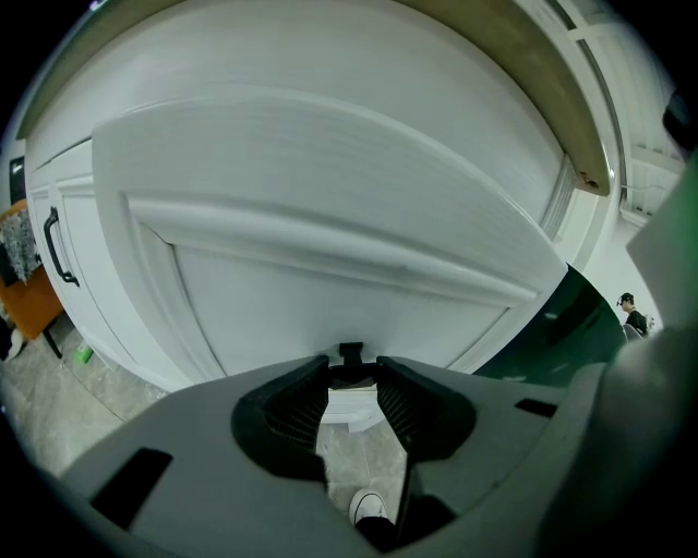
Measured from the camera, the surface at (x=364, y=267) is 6.8 centimeters away.
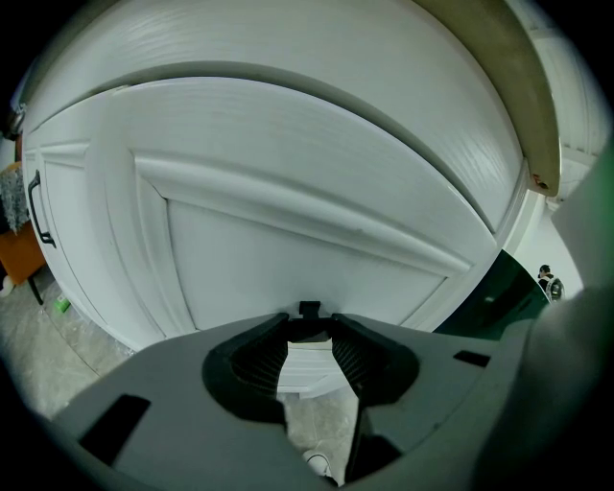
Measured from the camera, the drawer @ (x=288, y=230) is 7.0 centimeters away.
